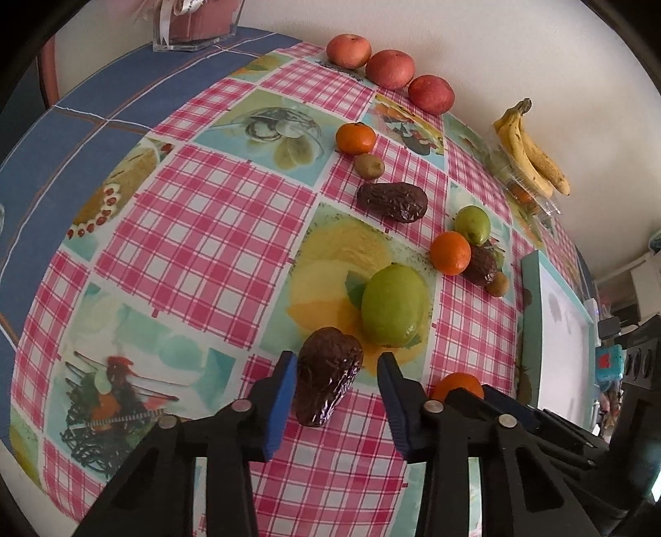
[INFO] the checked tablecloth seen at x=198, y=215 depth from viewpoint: 0.147 m
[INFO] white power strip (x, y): white power strip not found
